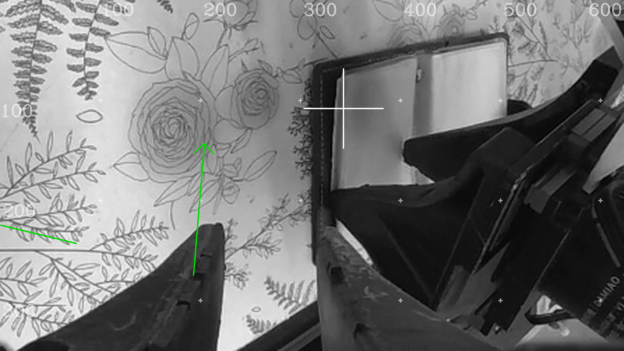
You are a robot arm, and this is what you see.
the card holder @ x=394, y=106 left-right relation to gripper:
right
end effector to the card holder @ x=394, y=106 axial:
13.4 cm
